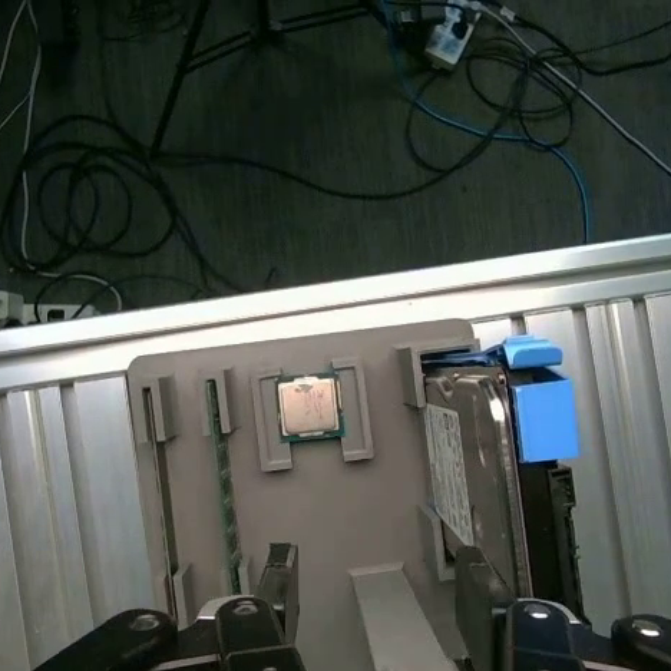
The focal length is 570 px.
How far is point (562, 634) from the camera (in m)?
0.100
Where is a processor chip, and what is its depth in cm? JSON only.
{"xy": [310, 397], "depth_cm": 32.5}
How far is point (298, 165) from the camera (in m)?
1.180
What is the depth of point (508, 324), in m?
0.351
